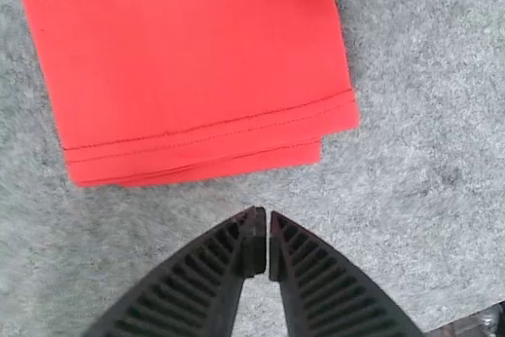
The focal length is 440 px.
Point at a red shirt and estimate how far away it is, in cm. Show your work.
Position in the image: (180, 32)
Opposite edges: (39, 58), (338, 11)
Size in the image = sqrt((338 - 39)^2 + (58 - 11)^2) = 303 px
Physical size ≈ 14.8 cm
Distance = focal length * physical size / size in the image = 440 * 14.8 / 303 = 21.5 cm
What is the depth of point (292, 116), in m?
0.225
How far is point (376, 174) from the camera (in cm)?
27.5
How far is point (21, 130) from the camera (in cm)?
23.8
